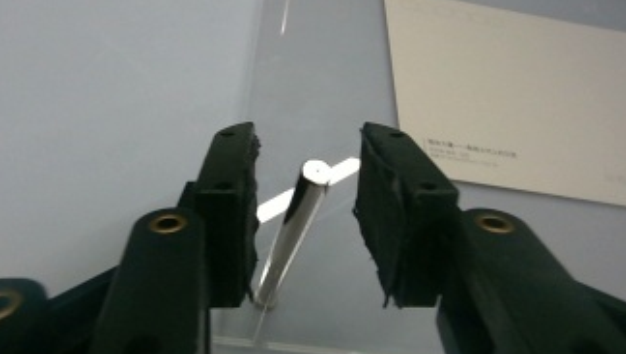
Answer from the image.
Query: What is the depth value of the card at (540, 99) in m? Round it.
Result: 0.22 m
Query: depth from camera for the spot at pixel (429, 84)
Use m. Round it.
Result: 0.21 m
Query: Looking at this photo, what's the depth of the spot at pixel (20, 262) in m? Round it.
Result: 0.12 m
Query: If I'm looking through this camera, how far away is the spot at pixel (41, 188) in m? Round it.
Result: 0.14 m
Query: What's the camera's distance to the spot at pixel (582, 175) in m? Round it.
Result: 0.19 m
